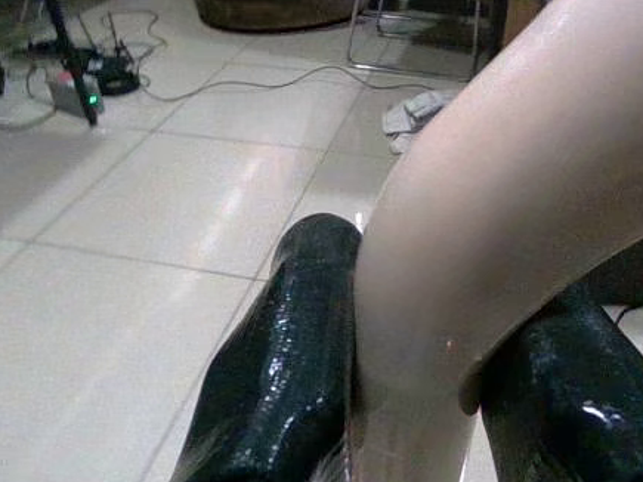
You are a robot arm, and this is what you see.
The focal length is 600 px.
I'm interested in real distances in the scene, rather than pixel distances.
For the log: distance between the spot at pixel column 612, row 324 and the spot at pixel column 416, row 444?

1.2 in

What's the z-distance of the spot at pixel column 553, row 253 from the camera?

2.4 in

What distance is the spot at pixel column 416, row 444 from the camera at?

3.2 in

From this vantage point, how far off is the spot at pixel column 405, row 441?

3.2 in

How far does the spot at pixel column 333, row 296 lie from the point of view of this shot?

2.6 in

